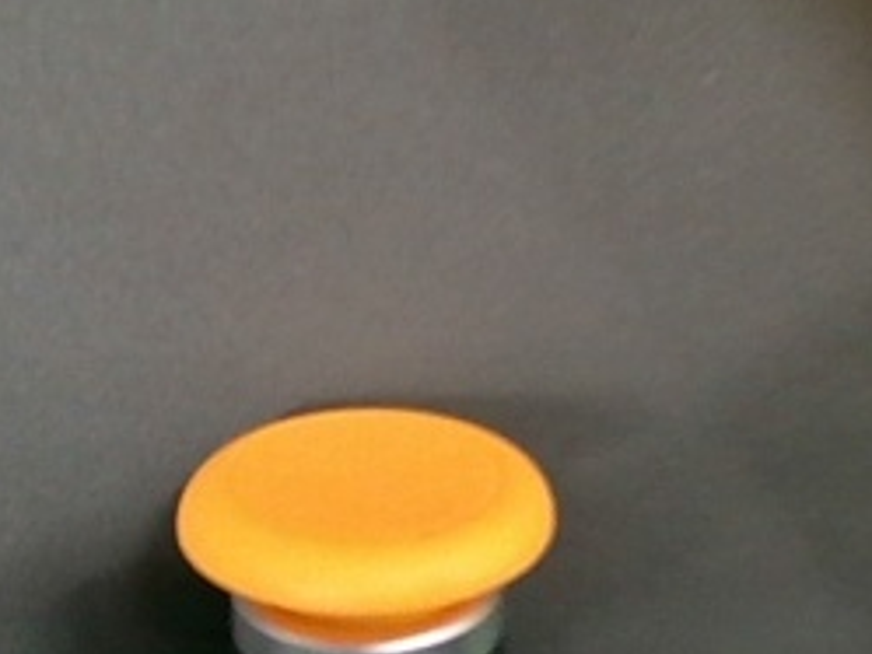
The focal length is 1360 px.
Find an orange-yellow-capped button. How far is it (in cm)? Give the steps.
Location: (358, 515)
Endpoints: (180, 519), (555, 519)
Size in pixels = 555 - 180 = 375 px
True size ≈ 4.0 cm
Depth = focal length × true size / size in pixels = 1360 × 4.0 / 375 = 14.5 cm
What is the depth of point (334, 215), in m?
0.15
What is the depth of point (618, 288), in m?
0.16
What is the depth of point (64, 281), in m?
0.15
